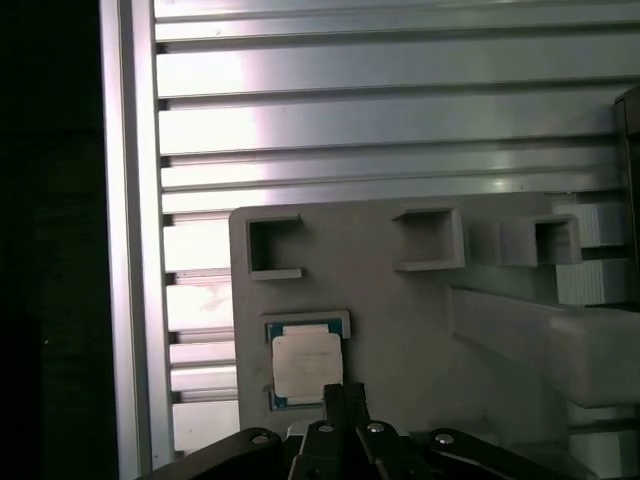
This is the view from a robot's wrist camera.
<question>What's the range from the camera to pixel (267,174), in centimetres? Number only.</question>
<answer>27.1</answer>
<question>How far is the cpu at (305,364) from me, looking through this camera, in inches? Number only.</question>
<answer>9.7</answer>
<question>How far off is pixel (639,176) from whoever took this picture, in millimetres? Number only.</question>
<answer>257</answer>
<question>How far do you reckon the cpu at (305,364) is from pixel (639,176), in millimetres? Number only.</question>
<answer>249</answer>
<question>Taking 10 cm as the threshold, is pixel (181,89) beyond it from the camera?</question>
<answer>yes</answer>
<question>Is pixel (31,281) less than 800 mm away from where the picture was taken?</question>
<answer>no</answer>
